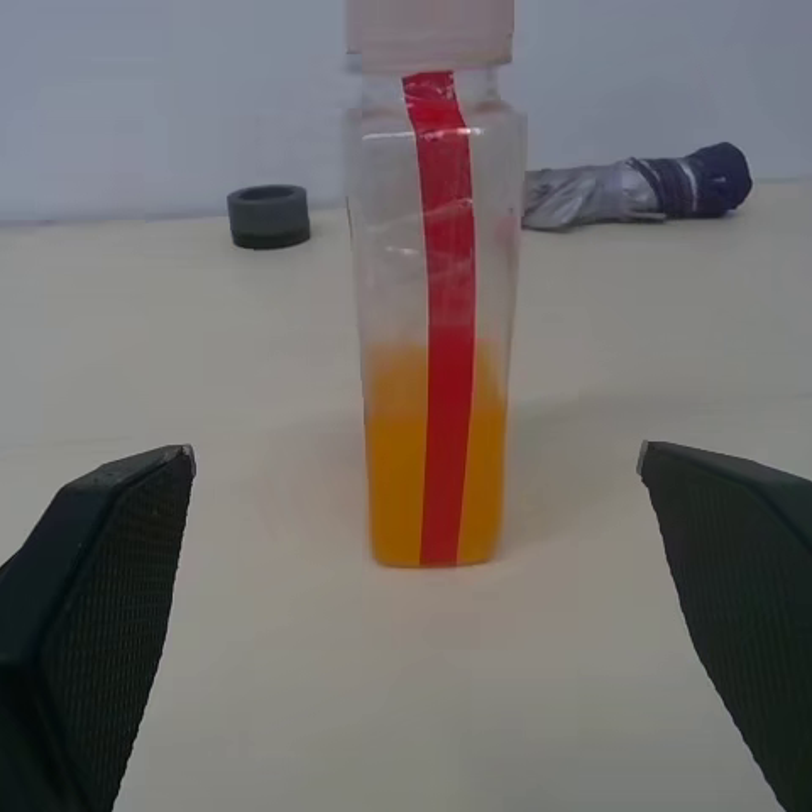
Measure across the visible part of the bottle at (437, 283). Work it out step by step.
Physical size ≈ 4.1 cm
Edge pixels: (356, 283), (515, 283)
Size in pixels = 515 - 356 = 159 px
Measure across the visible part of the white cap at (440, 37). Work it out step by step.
Physical size ≈ 4.0 cm
Edge pixels: (347, 37), (511, 37)
Size in pixels = 511 - 347 = 164 px
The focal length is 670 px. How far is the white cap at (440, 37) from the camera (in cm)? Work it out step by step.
Depth = focal length · physical size / size in pixels = 670 · 4.0 / 164 = 16.3 cm
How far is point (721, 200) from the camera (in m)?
0.51
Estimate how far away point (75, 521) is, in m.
0.07
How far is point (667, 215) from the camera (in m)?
0.52
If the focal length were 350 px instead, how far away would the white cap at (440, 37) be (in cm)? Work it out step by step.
Depth = focal length · physical size / size in pixels = 350 · 4.0 / 164 = 8.5 cm
